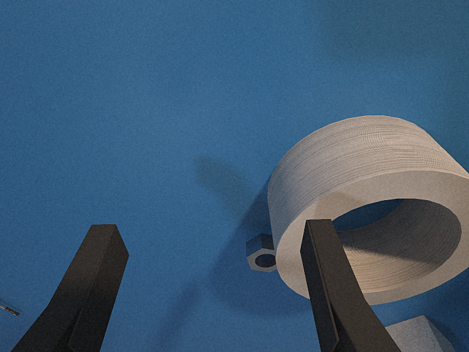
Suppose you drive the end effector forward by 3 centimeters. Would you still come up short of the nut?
Yes
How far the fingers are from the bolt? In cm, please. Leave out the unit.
27.3
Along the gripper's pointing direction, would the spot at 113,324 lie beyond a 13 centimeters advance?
No
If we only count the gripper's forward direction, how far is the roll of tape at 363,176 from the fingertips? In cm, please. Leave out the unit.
2.2
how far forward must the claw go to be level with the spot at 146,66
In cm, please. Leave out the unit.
7.0
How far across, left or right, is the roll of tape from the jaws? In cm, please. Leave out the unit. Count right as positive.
6.2
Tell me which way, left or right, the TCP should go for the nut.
right
